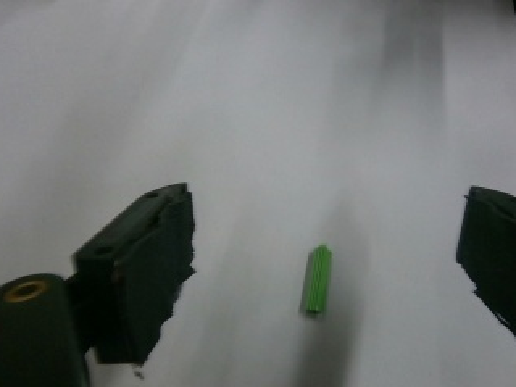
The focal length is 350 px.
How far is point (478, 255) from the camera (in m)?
0.088
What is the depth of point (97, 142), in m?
0.141
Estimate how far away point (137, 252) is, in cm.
6.7
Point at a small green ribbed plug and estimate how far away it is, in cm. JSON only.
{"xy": [318, 279], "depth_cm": 13.4}
